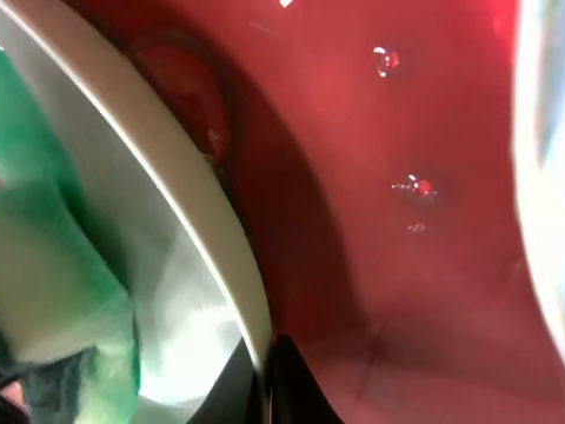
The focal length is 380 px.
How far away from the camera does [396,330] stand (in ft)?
0.266

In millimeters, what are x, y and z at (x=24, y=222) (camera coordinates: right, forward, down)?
(-68, 97, 3)

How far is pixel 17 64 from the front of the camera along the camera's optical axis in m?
0.089

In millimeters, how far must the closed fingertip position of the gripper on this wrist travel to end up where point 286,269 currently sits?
24

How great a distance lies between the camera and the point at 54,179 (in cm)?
10.3

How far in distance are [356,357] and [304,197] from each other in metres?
0.043

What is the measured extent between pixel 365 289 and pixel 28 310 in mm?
80

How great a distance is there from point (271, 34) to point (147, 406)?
13.7 cm

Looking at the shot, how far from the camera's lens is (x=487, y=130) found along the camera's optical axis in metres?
0.054

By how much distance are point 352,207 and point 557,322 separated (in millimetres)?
38

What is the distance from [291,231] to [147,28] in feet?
0.158

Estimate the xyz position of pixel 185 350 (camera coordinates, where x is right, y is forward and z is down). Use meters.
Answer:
(-0.030, 0.117, 0.043)

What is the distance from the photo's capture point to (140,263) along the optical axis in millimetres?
105

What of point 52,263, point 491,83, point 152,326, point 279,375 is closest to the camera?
point 491,83

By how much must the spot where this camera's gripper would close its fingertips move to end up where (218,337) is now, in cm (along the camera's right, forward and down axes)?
(-1.4, 1.1, 0.1)

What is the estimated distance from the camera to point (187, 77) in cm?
7.2

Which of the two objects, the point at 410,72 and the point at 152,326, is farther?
the point at 152,326

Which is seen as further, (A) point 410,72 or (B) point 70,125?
(B) point 70,125

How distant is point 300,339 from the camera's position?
96 millimetres

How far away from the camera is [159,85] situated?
0.247ft

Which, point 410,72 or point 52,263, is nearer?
point 410,72

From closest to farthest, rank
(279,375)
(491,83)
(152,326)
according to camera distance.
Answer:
1. (491,83)
2. (279,375)
3. (152,326)

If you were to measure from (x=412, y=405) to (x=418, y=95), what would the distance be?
0.238 ft

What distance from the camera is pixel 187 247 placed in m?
0.094

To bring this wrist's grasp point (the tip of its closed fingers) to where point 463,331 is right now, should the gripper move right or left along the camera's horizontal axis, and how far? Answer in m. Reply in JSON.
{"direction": "right", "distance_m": 0.039}

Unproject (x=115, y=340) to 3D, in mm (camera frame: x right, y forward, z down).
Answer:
(-51, 113, 39)

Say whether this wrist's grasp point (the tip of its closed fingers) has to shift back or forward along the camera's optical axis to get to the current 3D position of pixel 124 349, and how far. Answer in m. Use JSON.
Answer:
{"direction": "forward", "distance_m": 0.023}
